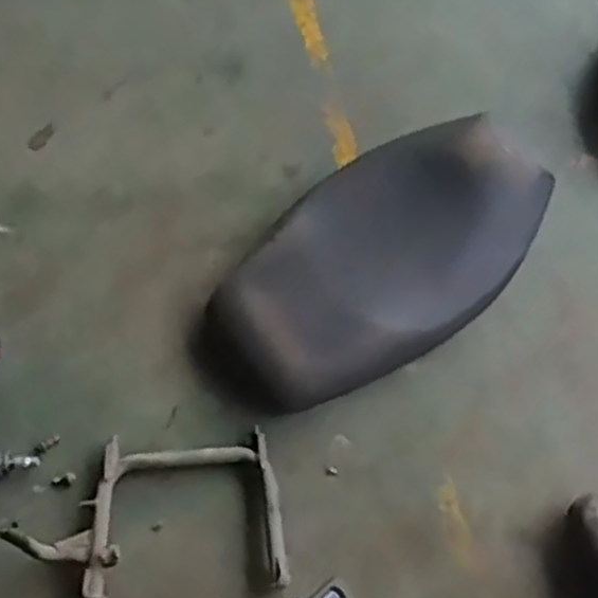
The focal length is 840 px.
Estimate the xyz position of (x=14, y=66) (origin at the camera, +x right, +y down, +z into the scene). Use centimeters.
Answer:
(-54.0, -44.2, 159.7)

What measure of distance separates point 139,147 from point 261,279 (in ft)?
1.199

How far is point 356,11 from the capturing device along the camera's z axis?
1.638 metres

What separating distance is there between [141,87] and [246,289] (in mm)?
459

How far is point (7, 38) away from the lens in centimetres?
160.9

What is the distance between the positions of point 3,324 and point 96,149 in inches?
14.04

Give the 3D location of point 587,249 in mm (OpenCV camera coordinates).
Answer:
(504, -87, 1461)

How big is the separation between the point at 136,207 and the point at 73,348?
0.298 metres

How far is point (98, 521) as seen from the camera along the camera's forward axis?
4.286 ft

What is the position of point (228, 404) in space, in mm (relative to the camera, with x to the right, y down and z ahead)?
(-117, 174, 1375)

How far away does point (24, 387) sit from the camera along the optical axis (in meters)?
1.395

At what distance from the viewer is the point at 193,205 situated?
1.554 metres

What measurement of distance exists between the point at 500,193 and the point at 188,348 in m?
0.590

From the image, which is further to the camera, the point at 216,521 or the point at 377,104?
the point at 377,104

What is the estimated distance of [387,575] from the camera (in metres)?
1.263

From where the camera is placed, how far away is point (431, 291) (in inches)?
54.99

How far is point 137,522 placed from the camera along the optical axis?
1318 mm

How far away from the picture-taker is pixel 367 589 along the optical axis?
125.8 cm

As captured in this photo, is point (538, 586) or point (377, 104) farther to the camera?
point (377, 104)

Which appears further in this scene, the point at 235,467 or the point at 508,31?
the point at 508,31

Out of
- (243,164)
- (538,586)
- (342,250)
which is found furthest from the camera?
(243,164)

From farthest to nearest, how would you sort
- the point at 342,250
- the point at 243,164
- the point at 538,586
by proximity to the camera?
the point at 243,164 → the point at 342,250 → the point at 538,586

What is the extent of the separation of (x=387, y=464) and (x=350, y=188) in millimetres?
459
